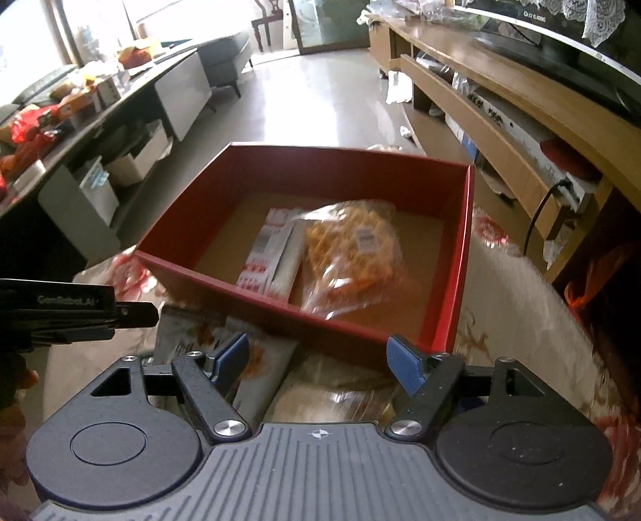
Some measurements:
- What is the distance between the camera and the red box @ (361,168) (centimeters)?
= 29
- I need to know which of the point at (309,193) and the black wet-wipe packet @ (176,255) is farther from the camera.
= Not in view
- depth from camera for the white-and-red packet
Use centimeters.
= 28
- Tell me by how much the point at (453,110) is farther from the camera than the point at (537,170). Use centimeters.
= 18
